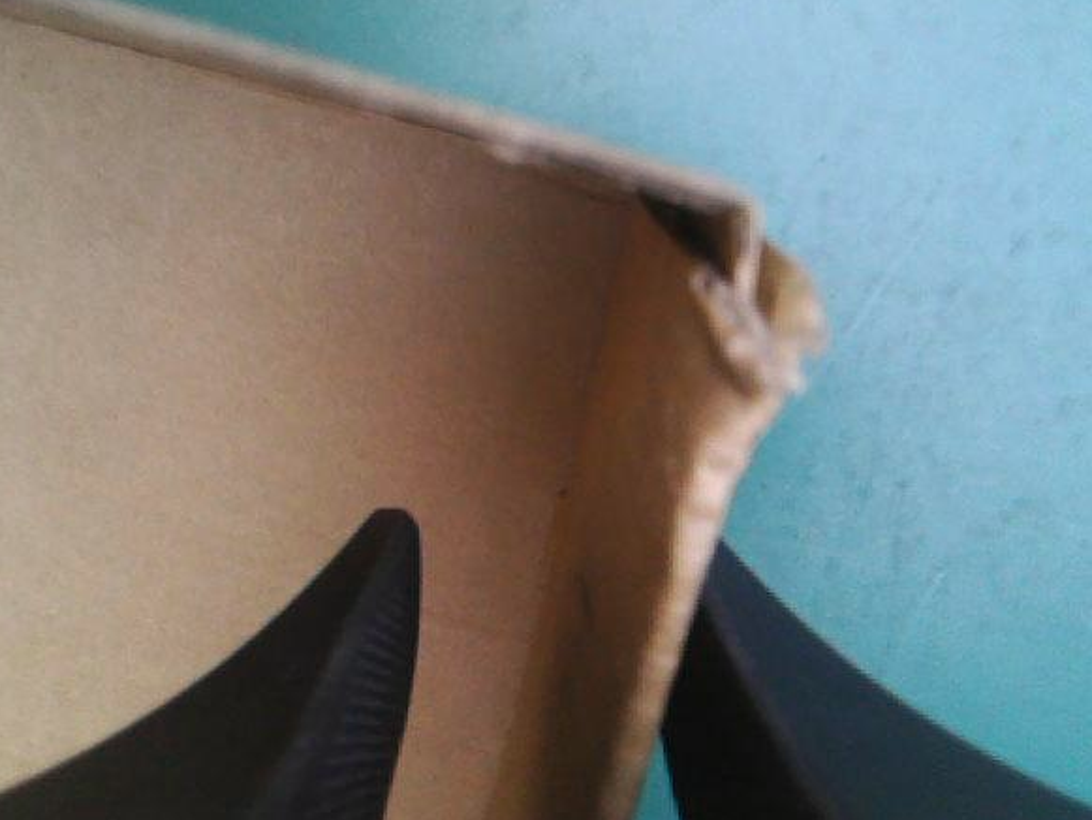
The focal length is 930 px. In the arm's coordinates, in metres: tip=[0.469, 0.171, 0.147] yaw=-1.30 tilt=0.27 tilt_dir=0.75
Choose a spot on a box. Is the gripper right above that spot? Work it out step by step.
Box: pixel (256, 292)
Where the gripper would land: (567, 470)
Offset right in the image ≈ -0.060 m
Offset up in the image ≈ 0.031 m
Image right, in the arm's axes = (cos(yaw), sin(yaw)) = (cos(-1.30), sin(-1.30)) = (0.267, -0.964)
Image up, in the arm's axes = (-sin(yaw), cos(yaw)) = (0.964, 0.267)
Move = offset right × image right + offset up × image up = -0.060 × (0.267, -0.964) + 0.031 × (0.964, 0.267) = (0.014, 0.066) m
Target = tip + move = (0.469, 0.171) + (0.014, 0.066) = (0.483, 0.237) m
Distance to move = √(0.014² + 0.066²) = 0.067 m
Lined up (within 0.02 m)? 0.067 ≥ 0.02, so no
